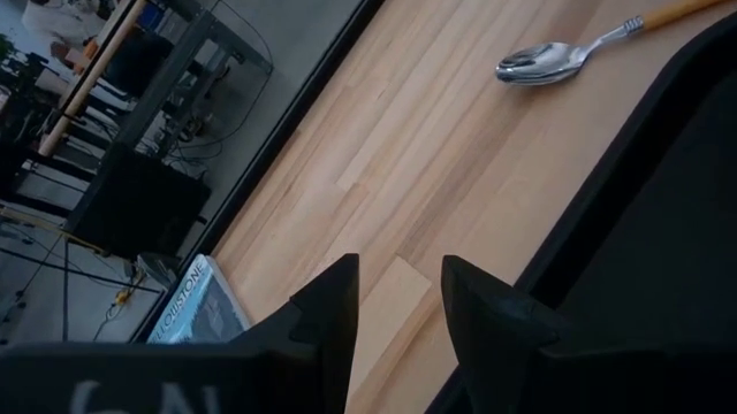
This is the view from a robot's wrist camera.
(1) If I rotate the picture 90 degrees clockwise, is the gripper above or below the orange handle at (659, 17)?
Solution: Above
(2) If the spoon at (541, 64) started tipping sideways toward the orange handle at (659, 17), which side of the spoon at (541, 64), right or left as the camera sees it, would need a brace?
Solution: Right
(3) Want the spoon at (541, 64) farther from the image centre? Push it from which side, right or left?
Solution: Left
